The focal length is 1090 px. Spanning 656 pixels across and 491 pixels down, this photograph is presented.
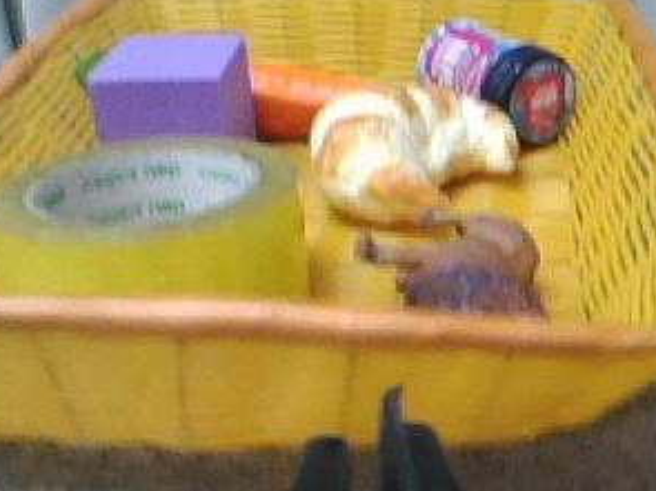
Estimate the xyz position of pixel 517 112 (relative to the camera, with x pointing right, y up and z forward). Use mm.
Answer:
(91, 64, 524)

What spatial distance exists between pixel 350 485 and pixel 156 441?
0.765 ft

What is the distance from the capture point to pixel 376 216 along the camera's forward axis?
46.3 centimetres

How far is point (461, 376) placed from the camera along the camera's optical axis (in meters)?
0.297

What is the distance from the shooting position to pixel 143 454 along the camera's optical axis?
33.8cm

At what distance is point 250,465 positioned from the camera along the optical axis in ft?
1.084

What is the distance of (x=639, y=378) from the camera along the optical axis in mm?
293

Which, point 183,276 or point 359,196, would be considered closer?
point 183,276

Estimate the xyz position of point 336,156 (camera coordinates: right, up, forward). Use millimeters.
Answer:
(4, 38, 468)

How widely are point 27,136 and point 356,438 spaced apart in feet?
0.792

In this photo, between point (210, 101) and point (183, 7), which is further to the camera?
point (183, 7)

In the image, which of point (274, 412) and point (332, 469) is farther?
point (274, 412)

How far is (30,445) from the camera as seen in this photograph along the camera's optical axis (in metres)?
0.345

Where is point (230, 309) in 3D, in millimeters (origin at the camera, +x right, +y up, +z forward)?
(-25, -16, 281)

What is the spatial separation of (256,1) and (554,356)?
1.282 ft

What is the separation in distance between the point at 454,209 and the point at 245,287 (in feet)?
0.513

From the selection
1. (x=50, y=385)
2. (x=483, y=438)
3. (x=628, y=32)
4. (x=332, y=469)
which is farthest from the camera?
(x=628, y=32)

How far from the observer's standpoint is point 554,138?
0.547m

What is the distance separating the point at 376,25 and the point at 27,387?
372 millimetres

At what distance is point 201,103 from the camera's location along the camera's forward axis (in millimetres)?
479

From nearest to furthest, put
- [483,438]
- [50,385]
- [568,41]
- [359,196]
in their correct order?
[50,385] → [483,438] → [359,196] → [568,41]

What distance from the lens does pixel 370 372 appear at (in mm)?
296

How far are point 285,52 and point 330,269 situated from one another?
0.231m
